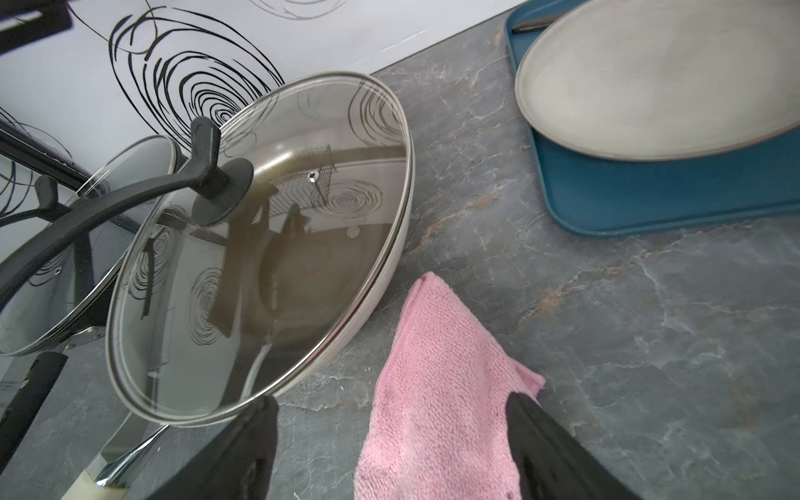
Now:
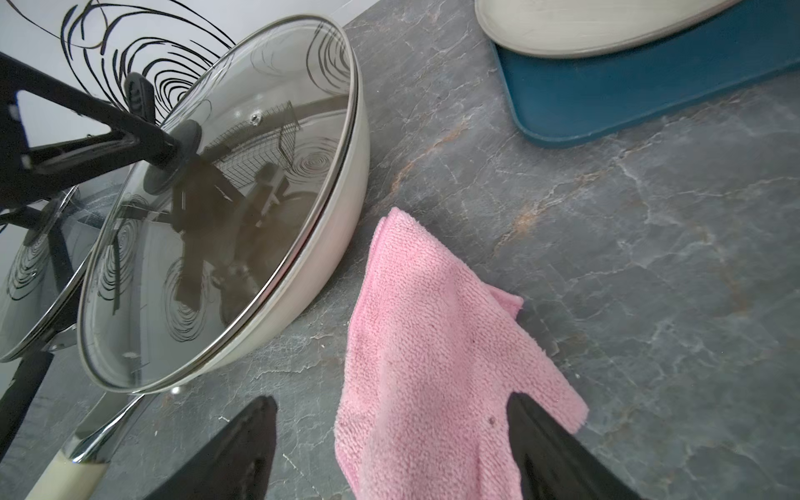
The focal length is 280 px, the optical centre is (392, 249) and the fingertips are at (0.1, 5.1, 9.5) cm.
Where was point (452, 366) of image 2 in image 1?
[477, 439]
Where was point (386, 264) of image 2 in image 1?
[420, 327]
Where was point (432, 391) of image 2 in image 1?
[458, 462]
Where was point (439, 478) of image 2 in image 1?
out of view
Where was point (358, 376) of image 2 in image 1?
[383, 432]
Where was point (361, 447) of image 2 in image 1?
out of view
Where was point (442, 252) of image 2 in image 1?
[474, 325]
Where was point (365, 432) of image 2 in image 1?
[386, 489]
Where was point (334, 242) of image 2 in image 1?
[376, 297]
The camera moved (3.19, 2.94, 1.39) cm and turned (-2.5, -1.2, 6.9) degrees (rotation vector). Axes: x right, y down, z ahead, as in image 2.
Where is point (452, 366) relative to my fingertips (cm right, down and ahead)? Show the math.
Match in image 1: (477, 439)
Lens distortion: small
Corrected for the turn = (477, 439) rotated by (2.5, 1.2, -6.9) degrees = (502, 411)
Parallax in x = 502 - 452 = 50 px
Pixels from centre = 502 - 392 = 110 px
Depth = (focal length * move right - pixels from centre * move ahead) / parallax = (280 * 3.19 - 110 * 1.39) / 50 = (893.2 - 152.9) / 50 = 740.3 / 50 = 14.8 cm
Right of the camera: about 3.2 cm
Down from the camera: about 5.8 cm
Offset = (right, down, depth) - fingertips = (3.2, 5.8, 14.8) - (0.1, 5.1, 9.5) = (3.1, 0.7, 5.3) cm
Between the fingers? no
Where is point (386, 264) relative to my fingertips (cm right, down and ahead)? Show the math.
Match in image 1: (420, 327)
Lens distortion: small
Corrected for the turn = (420, 327) rotated by (2.5, 1.2, -6.9) degrees = (434, 310)
Parallax in x = 434 - 386 = 48 px
Pixels from centre = 434 - 392 = 42 px
Depth = (focal length * move right - pixels from centre * move ahead) / parallax = (280 * 3.19 - 42 * 1.39) / 48 = (893.2 - 58.38) / 48 = 834.82 / 48 = 17.4 cm
Right of the camera = (x - centre x) * depth / focal length = (386 - 392) * 17.4 / 280 = -0.4 cm
Down from the camera = (y - centre y) * depth / focal length = (264 - 249) * 17.4 / 280 = 0.9 cm
Offset = (right, down, depth) - fingertips = (-0.4, 0.9, 17.4) - (0.1, 5.1, 9.5) = (-0.5, -4.2, 7.9) cm
Between the fingers? no
